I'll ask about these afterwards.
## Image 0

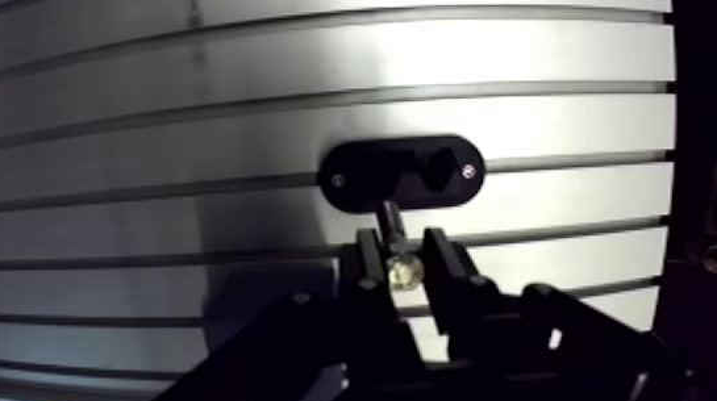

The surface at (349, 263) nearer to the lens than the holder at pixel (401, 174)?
yes
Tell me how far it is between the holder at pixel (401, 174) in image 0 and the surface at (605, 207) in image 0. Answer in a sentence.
It comes to 0.154 m.
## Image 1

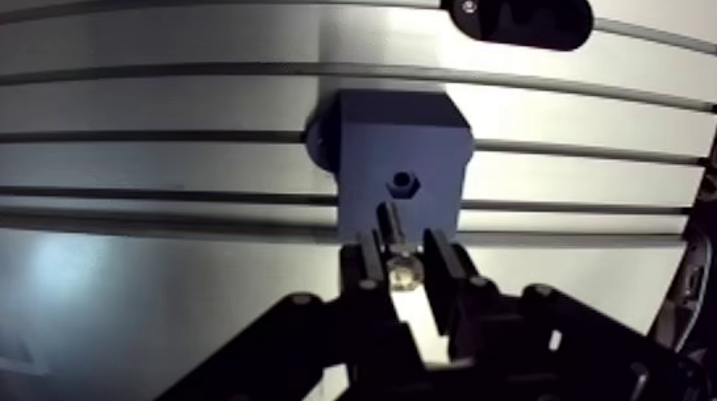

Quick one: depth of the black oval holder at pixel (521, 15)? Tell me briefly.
Roughly 0.284 m from the viewpoint.
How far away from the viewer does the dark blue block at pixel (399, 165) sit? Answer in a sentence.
I'd say 0.290 m.
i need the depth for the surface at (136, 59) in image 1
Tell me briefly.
About 0.319 m.
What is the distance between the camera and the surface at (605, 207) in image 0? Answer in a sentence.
Its depth is about 0.329 m.
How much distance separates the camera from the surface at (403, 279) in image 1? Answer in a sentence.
I'd estimate 0.170 m.
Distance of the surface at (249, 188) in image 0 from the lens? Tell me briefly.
Somewhere near 0.325 m.
